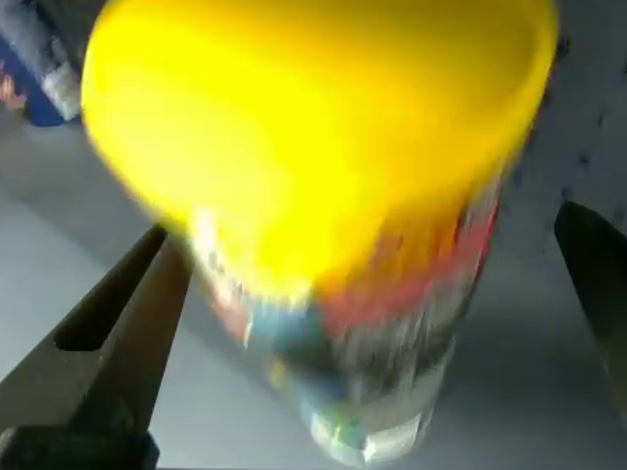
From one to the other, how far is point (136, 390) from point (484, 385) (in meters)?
0.192

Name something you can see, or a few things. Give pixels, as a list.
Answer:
- can (343, 262)

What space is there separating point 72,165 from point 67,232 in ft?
0.223

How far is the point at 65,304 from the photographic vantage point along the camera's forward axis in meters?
0.288

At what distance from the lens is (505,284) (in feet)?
0.845

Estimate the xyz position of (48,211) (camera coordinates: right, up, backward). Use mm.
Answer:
(-185, 16, -336)

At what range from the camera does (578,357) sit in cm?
23.0

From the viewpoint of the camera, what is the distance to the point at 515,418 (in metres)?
0.219

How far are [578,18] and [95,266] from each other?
29.2 cm

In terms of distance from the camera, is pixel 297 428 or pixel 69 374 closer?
pixel 69 374

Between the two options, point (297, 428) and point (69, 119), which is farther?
point (69, 119)

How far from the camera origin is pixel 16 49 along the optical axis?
32.8cm

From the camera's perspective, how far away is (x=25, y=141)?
383mm

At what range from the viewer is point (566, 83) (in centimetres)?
18.3

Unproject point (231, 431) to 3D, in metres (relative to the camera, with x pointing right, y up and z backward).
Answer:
(-0.040, -0.098, -0.233)

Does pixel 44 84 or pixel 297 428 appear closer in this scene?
pixel 297 428

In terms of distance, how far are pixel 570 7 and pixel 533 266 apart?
143mm

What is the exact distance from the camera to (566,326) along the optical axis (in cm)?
24.0
